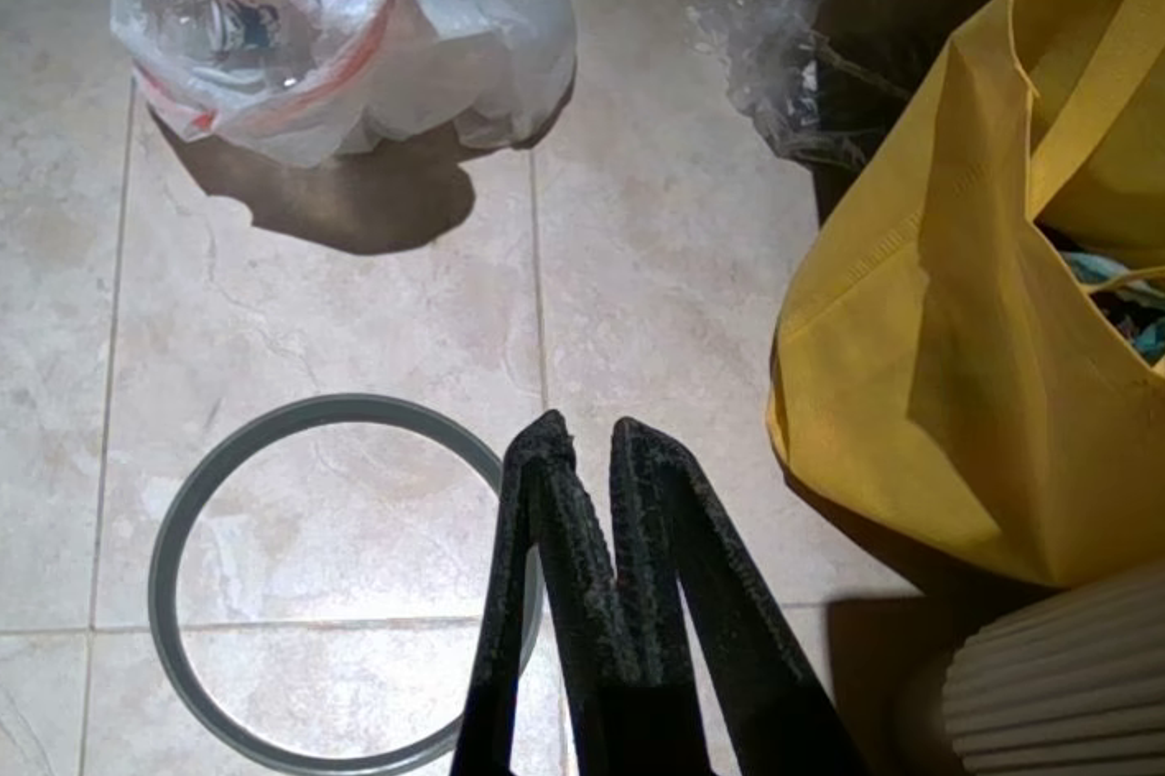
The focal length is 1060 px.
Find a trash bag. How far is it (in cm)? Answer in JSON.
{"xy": [324, 27], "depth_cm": 59.0}
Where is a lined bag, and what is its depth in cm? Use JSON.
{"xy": [1121, 117], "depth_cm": 49.3}
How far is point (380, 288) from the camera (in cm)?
76.8
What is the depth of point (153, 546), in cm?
70.4
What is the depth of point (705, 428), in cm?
74.7
